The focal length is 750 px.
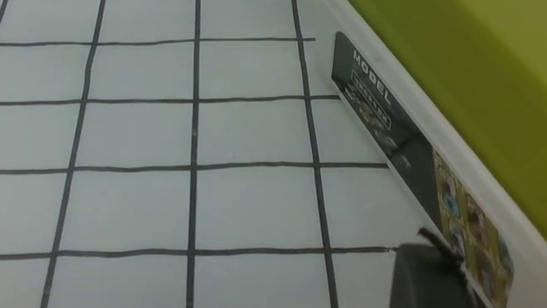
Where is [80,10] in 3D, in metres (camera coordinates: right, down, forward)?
(-0.098, -0.073, 0.372)

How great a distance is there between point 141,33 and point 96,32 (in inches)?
0.88

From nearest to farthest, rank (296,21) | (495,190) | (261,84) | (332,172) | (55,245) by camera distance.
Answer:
(495,190)
(55,245)
(332,172)
(261,84)
(296,21)

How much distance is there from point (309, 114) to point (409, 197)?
0.059 meters

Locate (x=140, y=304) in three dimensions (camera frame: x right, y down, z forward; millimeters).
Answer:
(-45, 51, 254)

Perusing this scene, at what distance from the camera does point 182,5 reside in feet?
1.242

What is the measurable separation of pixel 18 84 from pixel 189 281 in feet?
0.441

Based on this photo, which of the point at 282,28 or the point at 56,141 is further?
the point at 282,28

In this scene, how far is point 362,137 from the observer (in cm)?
31.4

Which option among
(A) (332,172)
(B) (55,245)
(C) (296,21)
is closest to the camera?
(B) (55,245)

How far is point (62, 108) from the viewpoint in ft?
1.051

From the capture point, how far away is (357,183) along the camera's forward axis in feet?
0.971

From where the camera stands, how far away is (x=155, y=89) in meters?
0.332

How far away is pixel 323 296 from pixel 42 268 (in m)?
0.099

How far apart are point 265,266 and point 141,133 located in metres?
0.084

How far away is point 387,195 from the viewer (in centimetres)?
29.2

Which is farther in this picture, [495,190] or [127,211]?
[127,211]

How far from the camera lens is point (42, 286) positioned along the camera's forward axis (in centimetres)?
25.7

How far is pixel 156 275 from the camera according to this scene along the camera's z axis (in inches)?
10.31

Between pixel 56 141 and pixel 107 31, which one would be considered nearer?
pixel 56 141

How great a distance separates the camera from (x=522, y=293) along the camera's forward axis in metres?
0.205

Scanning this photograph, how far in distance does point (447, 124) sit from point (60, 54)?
0.676ft

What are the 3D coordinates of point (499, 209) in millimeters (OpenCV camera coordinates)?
(56, 14, 193)
